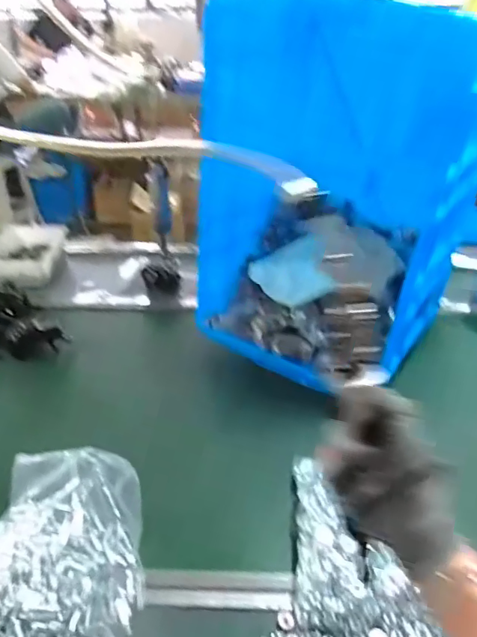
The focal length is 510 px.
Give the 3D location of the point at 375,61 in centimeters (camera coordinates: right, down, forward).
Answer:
(22.6, -42.1, 88.1)

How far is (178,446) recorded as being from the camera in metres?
0.879

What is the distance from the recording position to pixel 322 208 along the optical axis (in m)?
0.954

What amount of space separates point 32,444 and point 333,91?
2.612 ft

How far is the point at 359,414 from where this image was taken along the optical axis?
0.372 metres

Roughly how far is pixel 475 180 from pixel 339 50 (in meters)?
0.312

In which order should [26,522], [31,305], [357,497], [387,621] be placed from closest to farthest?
[357,497], [387,621], [26,522], [31,305]

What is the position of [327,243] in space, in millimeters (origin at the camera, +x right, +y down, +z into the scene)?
(160, -132, 931)

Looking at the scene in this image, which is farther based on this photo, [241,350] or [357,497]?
[241,350]

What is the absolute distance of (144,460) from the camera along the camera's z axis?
0.863 m

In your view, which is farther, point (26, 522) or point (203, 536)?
point (203, 536)

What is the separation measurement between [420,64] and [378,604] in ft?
2.616

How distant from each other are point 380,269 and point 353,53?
14.04 inches

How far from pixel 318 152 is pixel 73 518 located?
739 mm

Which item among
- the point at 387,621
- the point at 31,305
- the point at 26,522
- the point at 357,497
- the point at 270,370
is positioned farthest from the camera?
the point at 31,305

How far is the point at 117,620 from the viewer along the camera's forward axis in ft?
1.757

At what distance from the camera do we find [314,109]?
94.1cm

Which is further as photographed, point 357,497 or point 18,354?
point 18,354

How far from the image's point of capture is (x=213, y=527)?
0.840m

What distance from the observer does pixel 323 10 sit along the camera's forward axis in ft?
2.791

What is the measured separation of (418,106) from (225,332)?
19.71 inches

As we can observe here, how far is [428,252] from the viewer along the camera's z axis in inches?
29.01

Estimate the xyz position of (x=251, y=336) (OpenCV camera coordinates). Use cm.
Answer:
(2.5, 3.5, 92.9)
